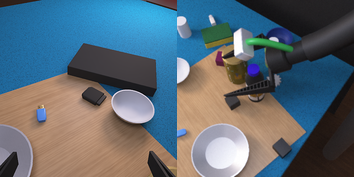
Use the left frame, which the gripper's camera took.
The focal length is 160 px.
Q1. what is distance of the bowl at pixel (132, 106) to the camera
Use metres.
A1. Roughly 0.364m.

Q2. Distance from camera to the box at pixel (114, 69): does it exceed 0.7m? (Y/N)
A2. N.

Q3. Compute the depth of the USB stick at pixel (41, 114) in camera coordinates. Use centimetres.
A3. Roughly 32.0cm.

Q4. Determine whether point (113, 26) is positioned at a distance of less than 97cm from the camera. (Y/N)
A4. Y.

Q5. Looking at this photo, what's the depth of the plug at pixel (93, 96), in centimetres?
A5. Roughly 36.6cm.

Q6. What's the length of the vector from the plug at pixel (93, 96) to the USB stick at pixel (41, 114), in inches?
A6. Roughly 4.8in.

